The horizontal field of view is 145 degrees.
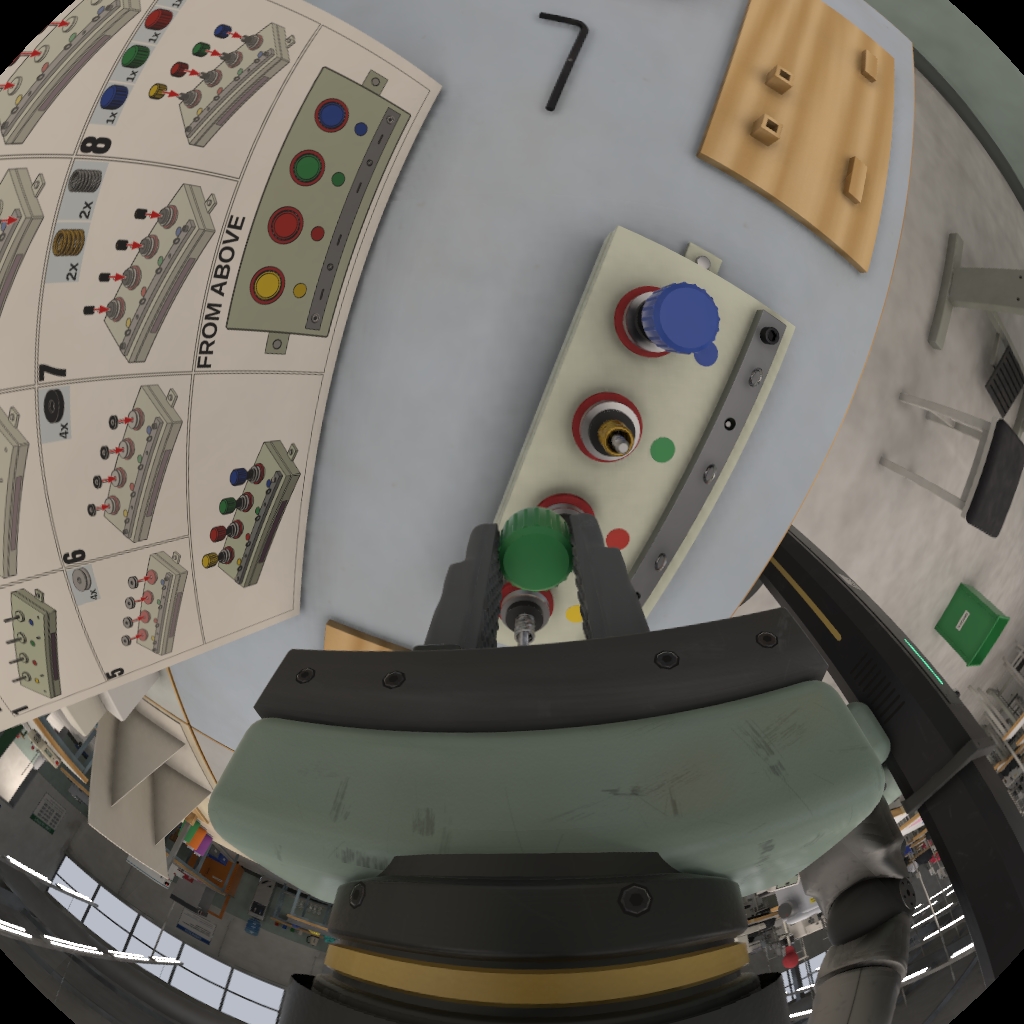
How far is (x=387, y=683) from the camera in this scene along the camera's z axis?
6.9cm

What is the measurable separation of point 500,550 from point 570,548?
2.5cm

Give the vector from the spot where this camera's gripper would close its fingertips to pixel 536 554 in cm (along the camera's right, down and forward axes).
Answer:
(-0.1, 0.4, -1.8)

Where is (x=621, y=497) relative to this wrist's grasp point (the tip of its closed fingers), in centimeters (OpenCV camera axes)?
(5.3, -2.0, 6.4)

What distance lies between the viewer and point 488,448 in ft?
0.840

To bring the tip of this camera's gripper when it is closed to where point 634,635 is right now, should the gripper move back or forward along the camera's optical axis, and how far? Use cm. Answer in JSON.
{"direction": "back", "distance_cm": 9.0}

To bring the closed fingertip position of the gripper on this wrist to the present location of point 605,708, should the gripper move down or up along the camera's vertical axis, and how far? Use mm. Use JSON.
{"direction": "down", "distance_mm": 20}

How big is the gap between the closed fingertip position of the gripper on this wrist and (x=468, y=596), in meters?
0.055

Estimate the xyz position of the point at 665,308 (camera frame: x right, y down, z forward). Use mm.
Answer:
(57, -76, 131)

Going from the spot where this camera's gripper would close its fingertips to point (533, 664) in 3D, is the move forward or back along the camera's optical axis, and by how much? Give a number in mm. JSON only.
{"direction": "back", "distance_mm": 93}

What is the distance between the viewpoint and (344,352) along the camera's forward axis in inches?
9.18

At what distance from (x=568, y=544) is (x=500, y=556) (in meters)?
0.025

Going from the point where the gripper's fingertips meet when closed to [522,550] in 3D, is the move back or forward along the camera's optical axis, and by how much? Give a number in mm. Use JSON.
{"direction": "back", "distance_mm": 18}

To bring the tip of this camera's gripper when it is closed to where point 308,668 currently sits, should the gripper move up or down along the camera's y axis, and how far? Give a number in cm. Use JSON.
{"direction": "down", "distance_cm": 2.2}

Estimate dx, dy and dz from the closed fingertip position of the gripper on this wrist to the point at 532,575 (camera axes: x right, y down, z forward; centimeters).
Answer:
(-0.2, 1.2, -1.4)

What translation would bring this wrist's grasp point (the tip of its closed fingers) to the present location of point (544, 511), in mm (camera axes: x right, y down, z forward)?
(3, -12, -8)

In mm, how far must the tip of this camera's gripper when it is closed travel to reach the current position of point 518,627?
81

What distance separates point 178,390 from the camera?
15.2 centimetres

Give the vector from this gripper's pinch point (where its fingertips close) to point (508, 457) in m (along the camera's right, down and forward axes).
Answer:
(-0.012, -0.046, 0.095)

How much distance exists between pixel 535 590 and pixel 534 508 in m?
0.032
